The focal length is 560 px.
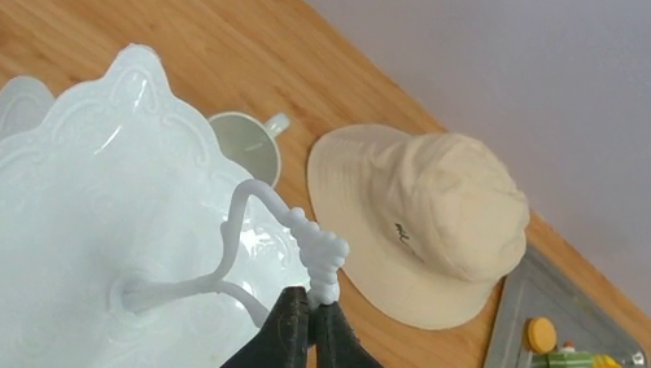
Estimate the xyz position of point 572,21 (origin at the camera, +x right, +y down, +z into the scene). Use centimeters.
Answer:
(24.8, -16.2, 58.4)

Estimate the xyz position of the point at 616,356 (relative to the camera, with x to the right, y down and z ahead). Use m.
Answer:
(0.448, 0.266, 0.840)

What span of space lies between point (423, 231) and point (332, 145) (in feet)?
0.467

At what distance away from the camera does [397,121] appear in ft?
2.346

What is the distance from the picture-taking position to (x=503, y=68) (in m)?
0.657

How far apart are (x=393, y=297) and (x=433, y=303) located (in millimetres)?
58

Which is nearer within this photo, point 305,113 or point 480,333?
point 305,113

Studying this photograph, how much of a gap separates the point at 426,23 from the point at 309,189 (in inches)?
9.09

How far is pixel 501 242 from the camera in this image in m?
0.572

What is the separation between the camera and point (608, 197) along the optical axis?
0.753 meters

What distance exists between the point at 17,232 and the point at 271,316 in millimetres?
115

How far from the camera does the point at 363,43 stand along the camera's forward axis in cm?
70.3

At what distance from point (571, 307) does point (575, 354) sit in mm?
79

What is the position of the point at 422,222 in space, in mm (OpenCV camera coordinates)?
(95, 39, 552)

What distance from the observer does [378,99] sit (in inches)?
27.80

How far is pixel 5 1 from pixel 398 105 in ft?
1.441

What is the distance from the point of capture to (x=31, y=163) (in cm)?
19.0

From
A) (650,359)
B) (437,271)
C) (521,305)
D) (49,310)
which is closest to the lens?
(49,310)

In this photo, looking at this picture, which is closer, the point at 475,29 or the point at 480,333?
the point at 475,29

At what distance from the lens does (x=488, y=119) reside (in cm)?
72.6

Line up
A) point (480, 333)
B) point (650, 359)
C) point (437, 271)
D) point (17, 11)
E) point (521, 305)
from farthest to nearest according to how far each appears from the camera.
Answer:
1. point (650, 359)
2. point (521, 305)
3. point (480, 333)
4. point (437, 271)
5. point (17, 11)

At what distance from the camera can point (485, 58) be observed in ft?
2.150

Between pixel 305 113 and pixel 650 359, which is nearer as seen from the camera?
pixel 305 113
